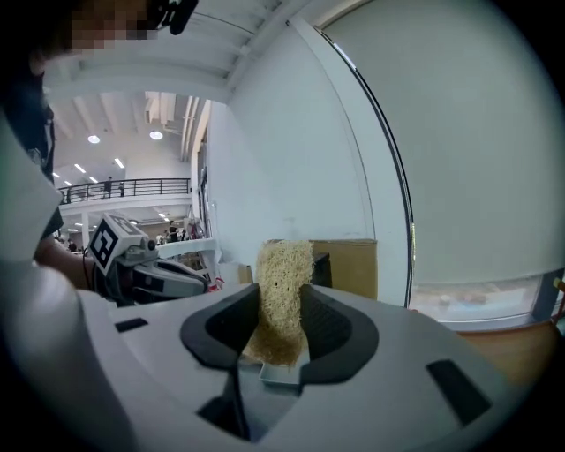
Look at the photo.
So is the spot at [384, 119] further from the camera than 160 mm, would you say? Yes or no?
yes
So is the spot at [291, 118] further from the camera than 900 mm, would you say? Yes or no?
no
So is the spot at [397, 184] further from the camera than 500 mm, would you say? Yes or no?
no
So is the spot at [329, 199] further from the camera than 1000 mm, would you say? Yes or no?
no
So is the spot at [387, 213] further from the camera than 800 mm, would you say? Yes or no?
no
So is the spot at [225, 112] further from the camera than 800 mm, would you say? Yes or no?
yes
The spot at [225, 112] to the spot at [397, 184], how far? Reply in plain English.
Measured in 3D, the distance from the spot at [225, 112] to the spot at [397, 184] is 2160 mm.
